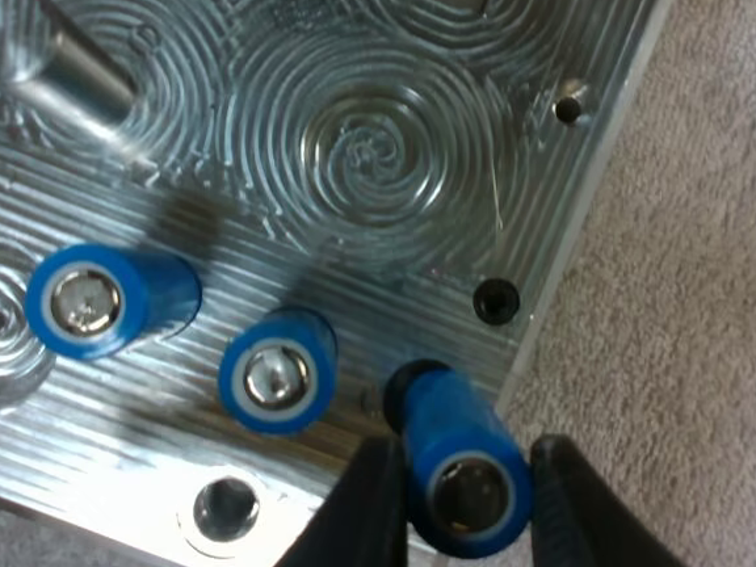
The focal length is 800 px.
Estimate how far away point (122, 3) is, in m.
0.166
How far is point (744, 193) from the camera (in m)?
0.238
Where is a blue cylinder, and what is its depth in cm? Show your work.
Pixel: (96, 298)
Edge pixels: (94, 244), (127, 345)
Size in pixels = √((127 − 94)² + (345 − 244)²) = 106 px
Real size ≈ 1.6 cm
Distance from the camera = focal length × real size ÷ size in pixels = 800 × 1.6 ÷ 106 = 12.1 cm
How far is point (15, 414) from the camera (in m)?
0.164
